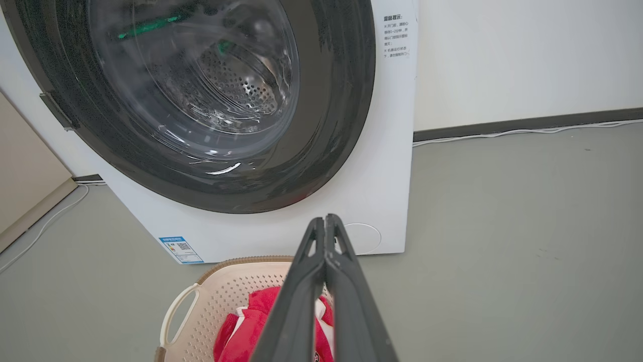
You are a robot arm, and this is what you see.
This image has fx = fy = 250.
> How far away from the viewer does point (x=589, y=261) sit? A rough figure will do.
Close to 48 cm.
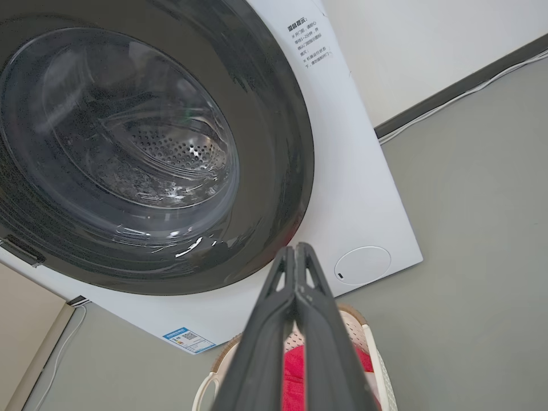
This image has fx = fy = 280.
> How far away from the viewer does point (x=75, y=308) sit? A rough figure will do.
Close to 141 cm.
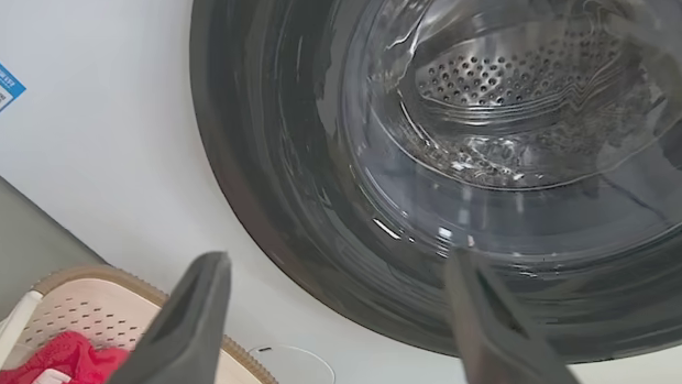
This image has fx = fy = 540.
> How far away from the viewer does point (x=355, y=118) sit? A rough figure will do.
Close to 43 cm.
